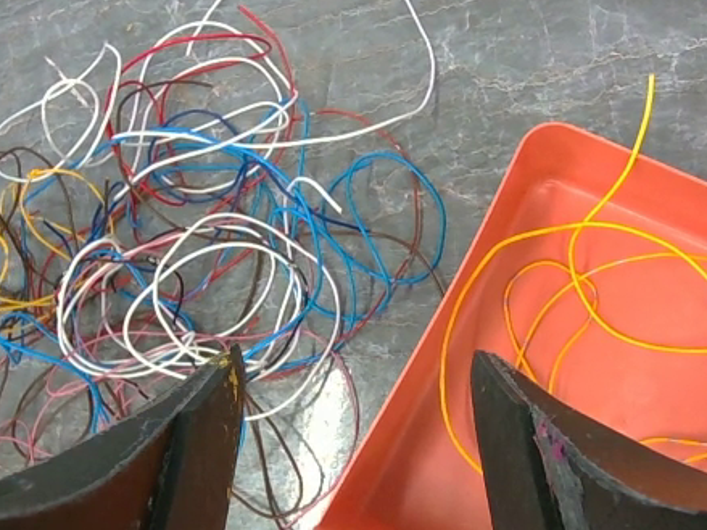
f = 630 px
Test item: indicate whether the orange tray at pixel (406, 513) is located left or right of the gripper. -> Right.
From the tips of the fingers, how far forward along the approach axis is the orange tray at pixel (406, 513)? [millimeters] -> Around 30 millimeters.
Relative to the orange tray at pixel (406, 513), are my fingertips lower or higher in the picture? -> Higher.
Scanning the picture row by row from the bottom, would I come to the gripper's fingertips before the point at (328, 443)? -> No.
